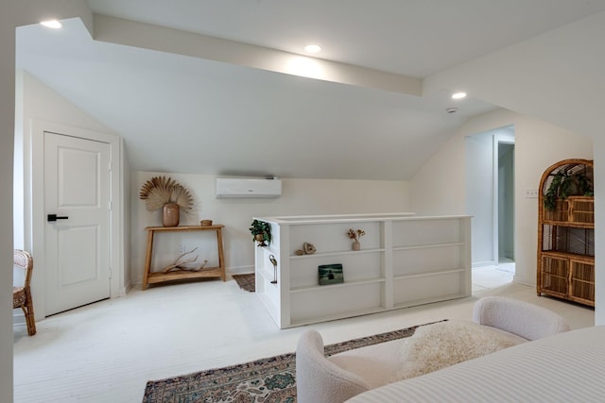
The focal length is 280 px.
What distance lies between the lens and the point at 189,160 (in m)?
3.88

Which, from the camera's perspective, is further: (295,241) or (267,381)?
(295,241)

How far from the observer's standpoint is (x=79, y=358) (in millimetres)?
1985

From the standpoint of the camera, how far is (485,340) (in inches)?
46.1

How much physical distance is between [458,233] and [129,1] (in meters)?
3.73

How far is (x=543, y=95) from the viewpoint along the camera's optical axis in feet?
7.69

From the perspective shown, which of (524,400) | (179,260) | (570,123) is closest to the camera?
(524,400)

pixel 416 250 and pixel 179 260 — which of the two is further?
pixel 179 260

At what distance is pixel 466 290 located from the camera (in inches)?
125

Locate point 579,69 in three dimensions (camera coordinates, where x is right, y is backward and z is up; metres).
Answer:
(2.09, -2.11, 1.00)

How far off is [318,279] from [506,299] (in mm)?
1526

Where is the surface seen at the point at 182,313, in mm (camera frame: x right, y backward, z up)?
(-1186, -2771, -1115)

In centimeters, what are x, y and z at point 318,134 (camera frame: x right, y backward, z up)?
(22, -388, 93)

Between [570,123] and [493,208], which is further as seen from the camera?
[493,208]

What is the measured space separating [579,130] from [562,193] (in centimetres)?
117

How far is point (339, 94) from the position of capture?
10.5 feet

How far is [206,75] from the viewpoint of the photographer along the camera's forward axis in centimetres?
269

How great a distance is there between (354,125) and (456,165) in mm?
1932

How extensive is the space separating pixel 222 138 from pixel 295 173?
53.7 inches

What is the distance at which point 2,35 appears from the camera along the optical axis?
112 centimetres

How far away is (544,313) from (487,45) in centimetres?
230

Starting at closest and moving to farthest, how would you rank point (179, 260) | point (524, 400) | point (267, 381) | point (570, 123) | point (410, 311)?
point (524, 400) < point (267, 381) < point (570, 123) < point (410, 311) < point (179, 260)

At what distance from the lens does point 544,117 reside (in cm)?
236
